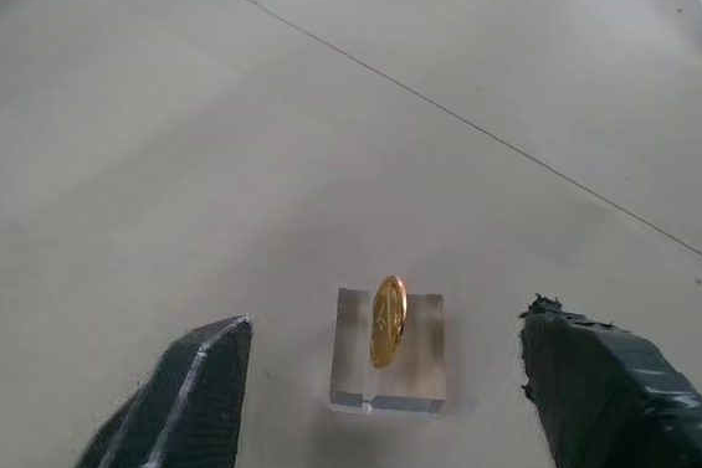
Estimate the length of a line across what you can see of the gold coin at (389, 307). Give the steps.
Physical span ≈ 2.2 cm
Endpoints: (387, 366), (391, 275)
Apparent span = √((391 − 387)² + (366 − 275)²) = 91 px
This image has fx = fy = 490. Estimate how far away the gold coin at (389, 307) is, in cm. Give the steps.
Distance = focal length × physical span ÷ apparent span = 490 × 2.2 ÷ 91 = 11.8 cm
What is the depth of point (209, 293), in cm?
14.3
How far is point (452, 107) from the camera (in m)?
0.187
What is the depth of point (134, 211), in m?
0.157
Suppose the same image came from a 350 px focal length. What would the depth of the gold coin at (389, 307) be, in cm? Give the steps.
Distance = focal length × physical span ÷ apparent span = 350 × 2.2 ÷ 91 = 8.5 cm
